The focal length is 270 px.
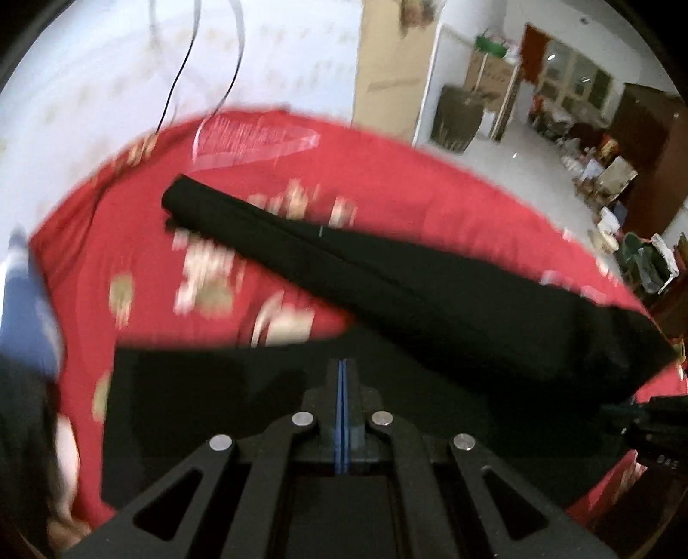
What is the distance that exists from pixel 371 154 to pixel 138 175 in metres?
0.388

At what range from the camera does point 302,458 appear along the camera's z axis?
0.064m

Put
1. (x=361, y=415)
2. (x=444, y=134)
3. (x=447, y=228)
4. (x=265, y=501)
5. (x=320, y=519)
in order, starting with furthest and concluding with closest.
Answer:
(x=444, y=134) → (x=447, y=228) → (x=320, y=519) → (x=361, y=415) → (x=265, y=501)

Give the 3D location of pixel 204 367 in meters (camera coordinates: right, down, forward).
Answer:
(-0.106, 0.056, 0.183)

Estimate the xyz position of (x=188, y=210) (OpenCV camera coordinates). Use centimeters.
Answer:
(-15.8, -9.0, 23.5)

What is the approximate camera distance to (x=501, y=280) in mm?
229

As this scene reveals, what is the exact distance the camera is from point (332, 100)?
696mm

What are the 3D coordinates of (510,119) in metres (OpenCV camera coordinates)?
(2.011, -2.080, 2.111)

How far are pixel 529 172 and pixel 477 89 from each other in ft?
3.243

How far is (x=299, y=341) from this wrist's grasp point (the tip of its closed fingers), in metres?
0.080

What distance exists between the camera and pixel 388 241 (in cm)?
24.2

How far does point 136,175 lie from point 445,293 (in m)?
0.480

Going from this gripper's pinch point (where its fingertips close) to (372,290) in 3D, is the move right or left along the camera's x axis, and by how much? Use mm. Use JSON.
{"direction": "right", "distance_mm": 25}

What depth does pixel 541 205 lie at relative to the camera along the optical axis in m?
1.509

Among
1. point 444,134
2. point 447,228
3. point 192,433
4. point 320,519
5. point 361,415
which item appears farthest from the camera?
point 444,134

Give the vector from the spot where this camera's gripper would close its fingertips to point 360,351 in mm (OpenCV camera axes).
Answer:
(16, 8, 71)

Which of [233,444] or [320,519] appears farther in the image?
[320,519]

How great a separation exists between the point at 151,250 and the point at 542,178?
288.0 centimetres

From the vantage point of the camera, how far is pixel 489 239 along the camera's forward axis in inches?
11.18

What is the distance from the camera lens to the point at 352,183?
1.047 ft

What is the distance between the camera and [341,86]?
680 millimetres

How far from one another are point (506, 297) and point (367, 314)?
139mm

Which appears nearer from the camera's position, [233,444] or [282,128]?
[233,444]

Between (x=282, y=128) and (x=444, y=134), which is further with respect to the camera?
(x=444, y=134)

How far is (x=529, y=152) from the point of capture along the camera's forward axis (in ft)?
7.023

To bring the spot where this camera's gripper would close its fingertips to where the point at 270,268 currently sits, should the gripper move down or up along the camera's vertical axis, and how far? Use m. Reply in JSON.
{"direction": "up", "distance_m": 0.059}

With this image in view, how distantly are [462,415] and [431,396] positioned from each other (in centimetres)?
3.1
